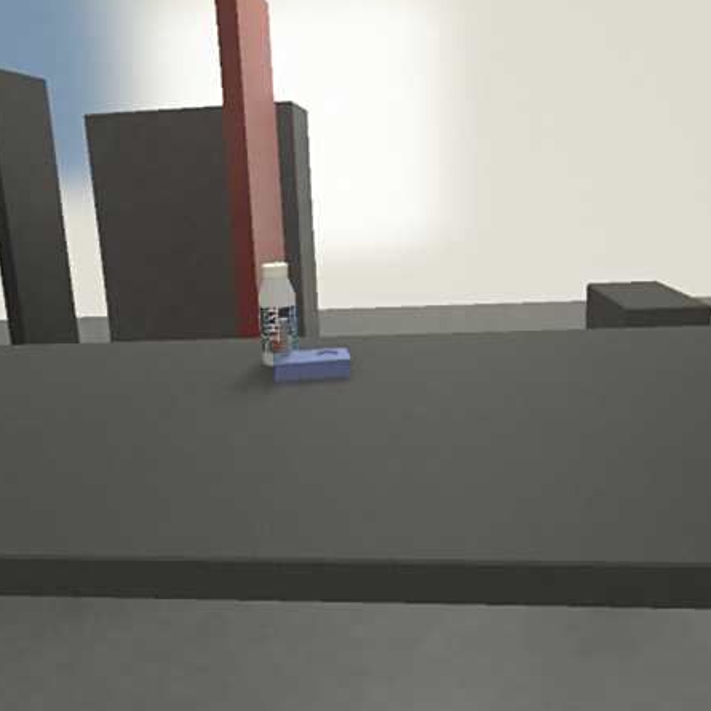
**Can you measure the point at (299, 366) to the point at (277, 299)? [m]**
0.095

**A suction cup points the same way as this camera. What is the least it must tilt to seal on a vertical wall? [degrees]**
15

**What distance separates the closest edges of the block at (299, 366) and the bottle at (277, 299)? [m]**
0.015

